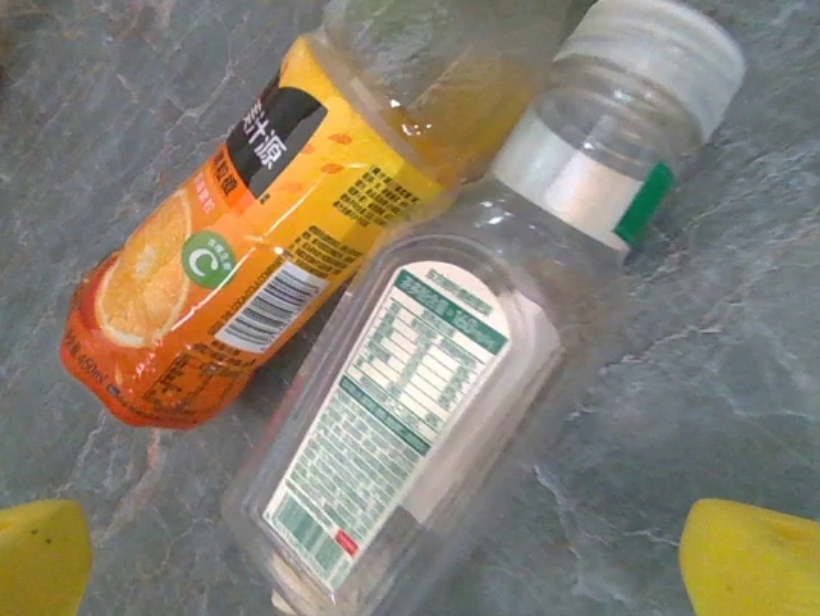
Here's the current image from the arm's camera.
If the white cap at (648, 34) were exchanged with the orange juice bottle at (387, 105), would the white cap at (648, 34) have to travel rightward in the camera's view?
no

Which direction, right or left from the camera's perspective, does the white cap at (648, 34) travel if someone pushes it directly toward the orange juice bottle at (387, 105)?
left

